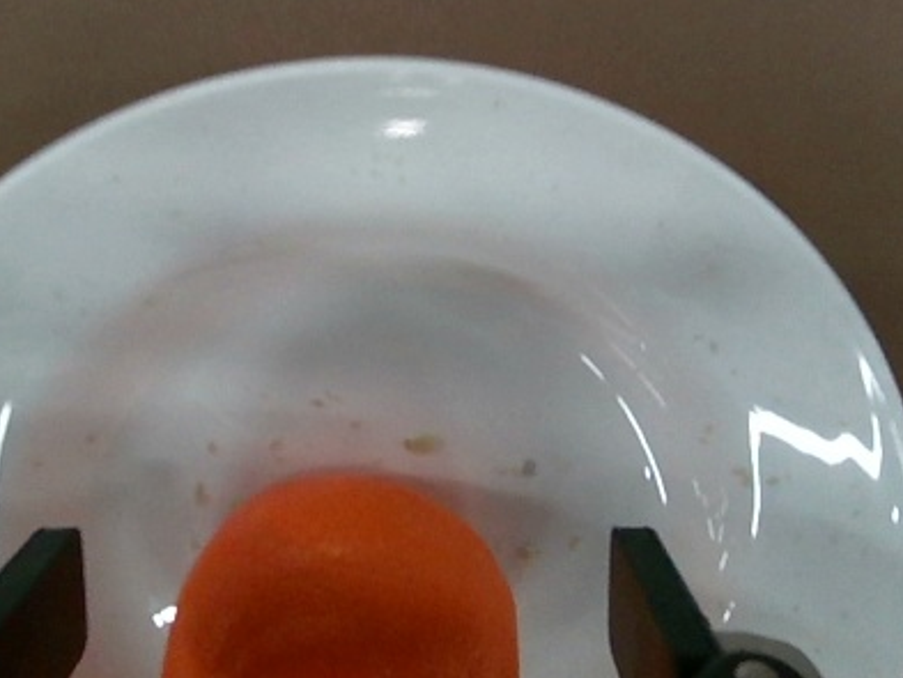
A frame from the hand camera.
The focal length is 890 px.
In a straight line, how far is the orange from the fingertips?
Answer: 1.6 cm
